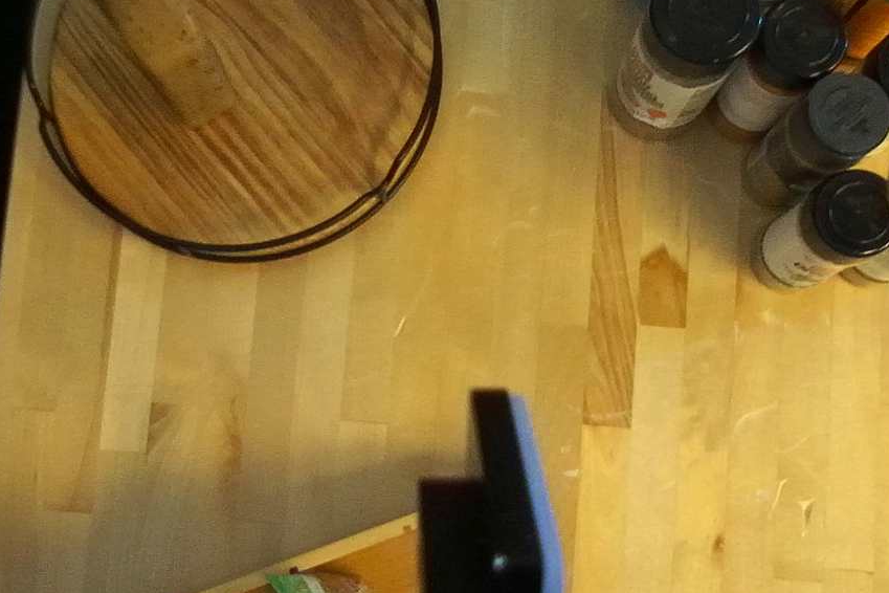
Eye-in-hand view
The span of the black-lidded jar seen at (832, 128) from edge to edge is 41 millimetres.
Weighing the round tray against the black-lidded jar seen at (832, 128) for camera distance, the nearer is the black-lidded jar.
